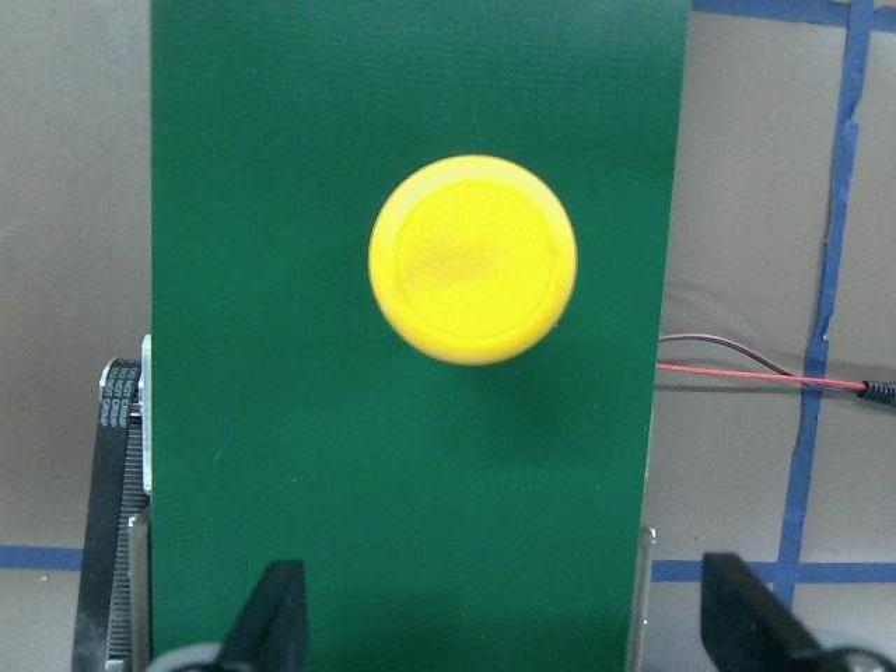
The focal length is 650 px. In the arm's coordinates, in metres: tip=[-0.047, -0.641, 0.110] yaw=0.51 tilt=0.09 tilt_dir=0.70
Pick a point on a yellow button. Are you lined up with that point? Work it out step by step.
Yellow button: pixel (473, 259)
Spot straight below the gripper: (478, 512)
Error right in the picture ≈ -0.005 m
Error up in the picture ≈ 0.076 m
Picture right, in the arm's axes = (cos(yaw), sin(yaw)) = (cos(0.51), sin(0.51)) = (0.873, 0.488)
Picture up, in the arm's axes = (-sin(yaw), cos(yaw)) = (-0.488, 0.873)
Move = error right × picture right + error up × picture up = -0.005 × (0.873, 0.488) + 0.076 × (-0.488, 0.873) = (-0.041, 0.064) m
Goal = tip + move = (-0.047, -0.641) + (-0.041, 0.064) = (-0.088, -0.577) m
Length of the move = √((-0.041)² + 0.064²) = 0.076 m
Lined up (within 0.02 m)? 0.076 ≥ 0.02, so no
